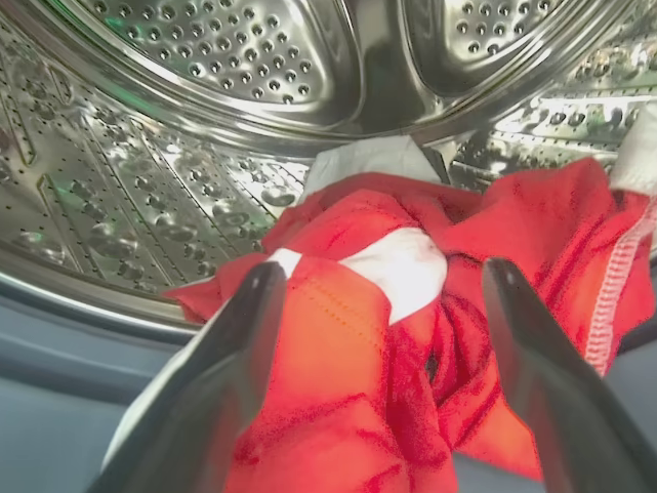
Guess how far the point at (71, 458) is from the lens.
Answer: The camera is separated from the point at (71, 458) by 16.4 centimeters.
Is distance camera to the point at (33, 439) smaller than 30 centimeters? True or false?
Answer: true
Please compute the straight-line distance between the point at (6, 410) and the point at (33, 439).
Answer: Straight-line distance, the point at (6, 410) to the point at (33, 439): 1.3 centimeters.
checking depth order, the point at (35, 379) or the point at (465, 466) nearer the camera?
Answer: Between the point at (35, 379) and the point at (465, 466), the one that comes first in depth is the point at (465, 466).
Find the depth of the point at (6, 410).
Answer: In this image, the depth of the point at (6, 410) is roughly 16.7 centimeters.
